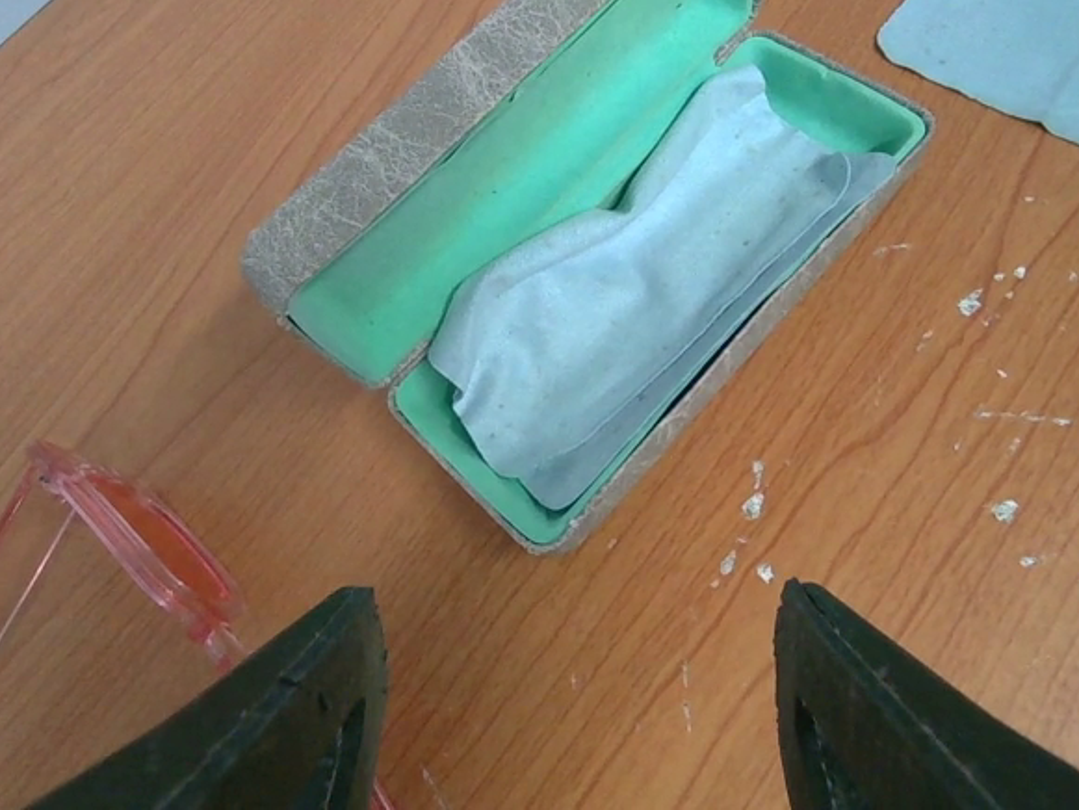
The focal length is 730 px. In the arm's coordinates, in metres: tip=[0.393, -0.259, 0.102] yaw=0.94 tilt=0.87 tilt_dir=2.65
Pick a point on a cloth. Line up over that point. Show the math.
Cloth: at (569, 340)
Going straight down, the gripper lands at: (636, 663)
Gap right in the image ≈ -0.016 m
Gap up in the image ≈ 0.084 m
Image right, in the arm's axes = (cos(yaw), sin(yaw)) = (cos(0.94), sin(0.94)) = (0.590, 0.808)
Image up, in the arm's axes = (-sin(yaw), cos(yaw)) = (-0.808, 0.590)
Move = gap right × image right + gap up × image up = -0.016 × (0.590, 0.808) + 0.084 × (-0.808, 0.590) = (-0.077, 0.037) m
Target = tip + move = (0.393, -0.259) + (-0.077, 0.037) = (0.316, -0.222) m
Distance to move = √((-0.077)² + 0.037²) = 0.085 m
Lined up before moving (within 0.02 m)? 0.085 ≥ 0.02, so no
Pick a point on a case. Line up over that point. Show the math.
Case: at (532, 121)
Going straight down, the gripper lands at: (636, 663)
Gap right in the image ≈ -0.020 m
Gap up in the image ≈ 0.133 m
Image right, in the arm's axes = (cos(yaw), sin(yaw)) = (cos(0.94), sin(0.94)) = (0.590, 0.808)
Image up, in the arm's axes = (-sin(yaw), cos(yaw)) = (-0.808, 0.590)
Move = gap right × image right + gap up × image up = -0.020 × (0.590, 0.808) + 0.133 × (-0.808, 0.590) = (-0.119, 0.062) m
Target = tip + move = (0.393, -0.259) + (-0.119, 0.062) = (0.274, -0.197) m
Distance to move = √((-0.119)² + 0.062²) = 0.134 m
Lined up before moving (within 0.02 m)? 0.134 ≥ 0.02, so no
